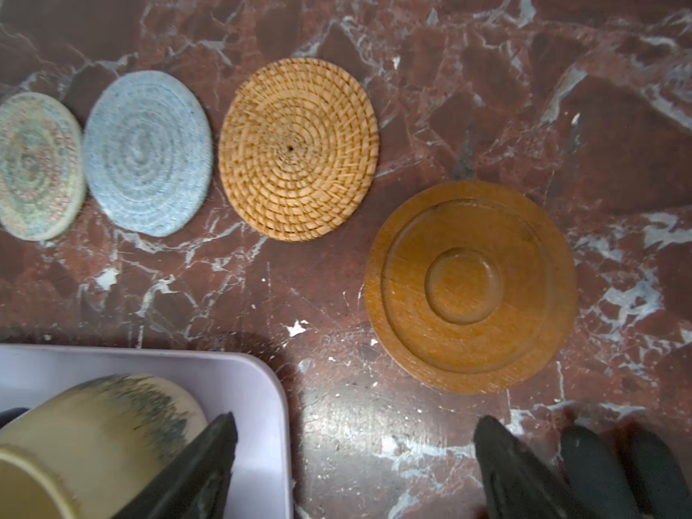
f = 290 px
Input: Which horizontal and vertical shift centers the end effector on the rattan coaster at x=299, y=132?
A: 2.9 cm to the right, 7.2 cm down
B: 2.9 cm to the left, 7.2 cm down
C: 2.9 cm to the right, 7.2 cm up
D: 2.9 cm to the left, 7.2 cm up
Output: D
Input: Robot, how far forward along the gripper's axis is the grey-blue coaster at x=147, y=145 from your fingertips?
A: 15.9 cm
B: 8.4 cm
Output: A
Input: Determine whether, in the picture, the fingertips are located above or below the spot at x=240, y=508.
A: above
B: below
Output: A
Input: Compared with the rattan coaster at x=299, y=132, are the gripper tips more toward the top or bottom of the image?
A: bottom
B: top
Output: A
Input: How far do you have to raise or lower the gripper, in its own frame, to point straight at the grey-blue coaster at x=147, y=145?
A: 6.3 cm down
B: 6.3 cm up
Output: B
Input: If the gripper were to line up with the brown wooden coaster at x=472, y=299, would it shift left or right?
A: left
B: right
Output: B
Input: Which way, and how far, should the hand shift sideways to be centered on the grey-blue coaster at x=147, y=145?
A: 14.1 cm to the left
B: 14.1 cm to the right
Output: A
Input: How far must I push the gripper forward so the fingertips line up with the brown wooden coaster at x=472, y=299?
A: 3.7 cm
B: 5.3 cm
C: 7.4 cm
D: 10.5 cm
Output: C
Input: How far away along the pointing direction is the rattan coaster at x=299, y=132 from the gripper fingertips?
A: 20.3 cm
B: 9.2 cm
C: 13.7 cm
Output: C
